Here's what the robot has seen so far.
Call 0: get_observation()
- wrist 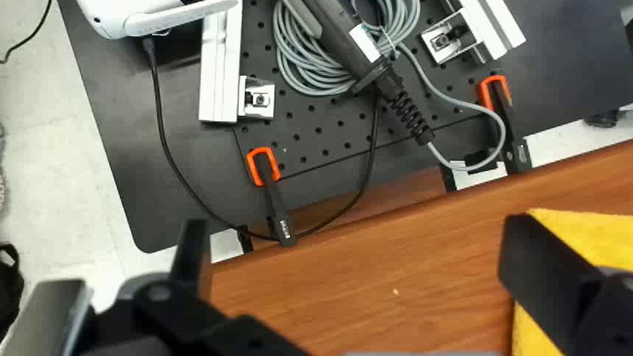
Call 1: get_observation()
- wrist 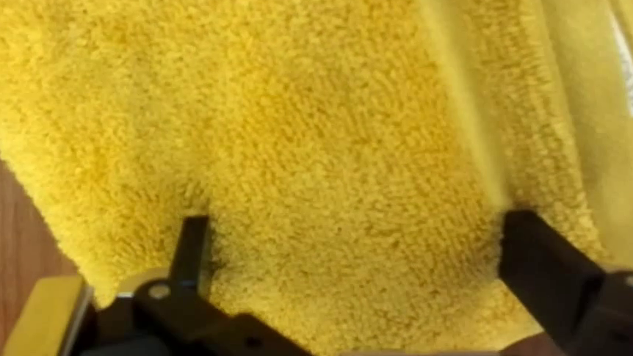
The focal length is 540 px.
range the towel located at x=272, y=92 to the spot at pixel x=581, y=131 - 8.6 cm
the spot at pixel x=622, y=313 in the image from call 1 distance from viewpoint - 10.5 cm
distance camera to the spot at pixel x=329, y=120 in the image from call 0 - 59.3 cm
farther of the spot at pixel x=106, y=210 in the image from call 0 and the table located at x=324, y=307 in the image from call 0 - the spot at pixel x=106, y=210 in the image from call 0
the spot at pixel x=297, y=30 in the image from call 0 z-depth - 56.9 cm
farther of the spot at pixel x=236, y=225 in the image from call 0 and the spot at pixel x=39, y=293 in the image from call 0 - the spot at pixel x=236, y=225 in the image from call 0
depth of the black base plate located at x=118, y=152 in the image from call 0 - 57.2 cm
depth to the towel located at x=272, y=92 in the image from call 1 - 15.0 cm
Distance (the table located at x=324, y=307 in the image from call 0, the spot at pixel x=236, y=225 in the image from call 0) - 13.0 cm
